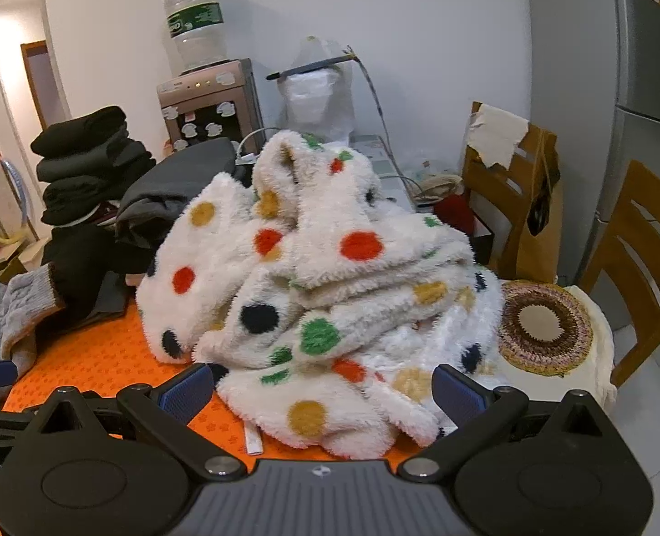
### what's the real distance the fleece seen at (324, 276) to the round woven mat seen at (545, 329)
1. 30.9 inches 2. 62.1 inches
1

### what depth is the fleece seen at (324, 276) at
1. 11.9 inches 2. 2.5 inches 3. 5.5 inches
1

### Tell me the distance from the camera to the spot at (88, 186).
1. 181.7 inches 2. 88.9 inches 3. 43.5 inches 4. 21.3 inches
4

### At what distance from the camera does the spot at (363, 403) appear?
1. 6.7 inches 2. 11.6 inches
2

### Need depth of the round woven mat seen at (545, 329) from the camera.
1. 15.1 inches 2. 31.0 inches
2

### Distance between the spot at (186, 446) and the spot at (388, 98) please
1. 80.1 inches 2. 128.7 inches 3. 31.0 inches 4. 49.8 inches
4

### depth from camera for the spot at (388, 98)
1. 24.3 inches 2. 143.2 inches 3. 79.3 inches 4. 43.9 inches
4

